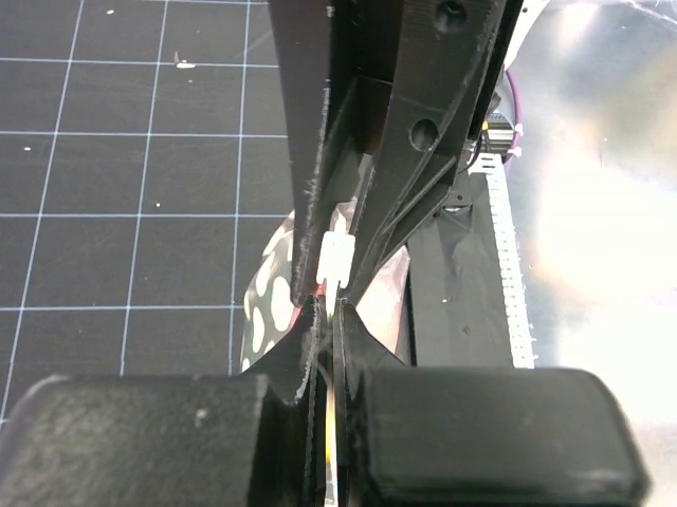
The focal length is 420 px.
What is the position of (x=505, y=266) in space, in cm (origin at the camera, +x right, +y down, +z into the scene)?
(18.8, 1.3, 47.1)

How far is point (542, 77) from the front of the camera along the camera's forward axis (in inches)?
21.83

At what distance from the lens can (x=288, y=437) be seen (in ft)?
0.169

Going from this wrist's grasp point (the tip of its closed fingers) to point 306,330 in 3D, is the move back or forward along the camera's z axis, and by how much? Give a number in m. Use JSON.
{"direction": "back", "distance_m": 0.040}

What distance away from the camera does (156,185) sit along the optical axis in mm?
474

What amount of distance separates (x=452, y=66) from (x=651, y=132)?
0.586m

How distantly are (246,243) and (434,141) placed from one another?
36.2 cm

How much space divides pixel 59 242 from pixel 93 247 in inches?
1.47

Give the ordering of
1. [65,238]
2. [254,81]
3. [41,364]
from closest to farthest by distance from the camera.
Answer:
[41,364], [65,238], [254,81]

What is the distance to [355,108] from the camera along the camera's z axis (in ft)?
0.465

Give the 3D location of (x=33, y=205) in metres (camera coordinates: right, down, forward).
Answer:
(-0.341, -0.056, 0.458)

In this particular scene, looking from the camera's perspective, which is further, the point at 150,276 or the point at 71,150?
the point at 71,150

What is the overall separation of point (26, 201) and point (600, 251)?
0.660 metres

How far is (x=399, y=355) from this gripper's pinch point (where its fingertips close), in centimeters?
31.0

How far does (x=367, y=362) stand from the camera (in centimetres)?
8.7

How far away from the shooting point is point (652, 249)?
49.1cm

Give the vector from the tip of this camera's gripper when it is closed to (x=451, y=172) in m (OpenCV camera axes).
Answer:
(0.050, -0.053, 0.024)

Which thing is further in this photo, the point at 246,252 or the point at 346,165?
the point at 246,252

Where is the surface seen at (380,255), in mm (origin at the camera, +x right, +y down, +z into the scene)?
(16, 0, 167)

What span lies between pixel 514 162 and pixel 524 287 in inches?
6.29

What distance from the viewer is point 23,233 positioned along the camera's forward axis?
44.7 centimetres

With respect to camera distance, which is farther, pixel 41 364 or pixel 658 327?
pixel 658 327

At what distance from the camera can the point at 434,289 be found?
0.458 metres

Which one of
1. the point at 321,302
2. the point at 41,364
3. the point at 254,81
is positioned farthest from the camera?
the point at 254,81

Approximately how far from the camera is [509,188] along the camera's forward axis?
50.2cm

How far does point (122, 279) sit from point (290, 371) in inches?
16.64

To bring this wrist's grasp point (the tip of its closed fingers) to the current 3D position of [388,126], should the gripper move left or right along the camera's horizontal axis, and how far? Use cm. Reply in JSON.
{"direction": "right", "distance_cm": 1.8}
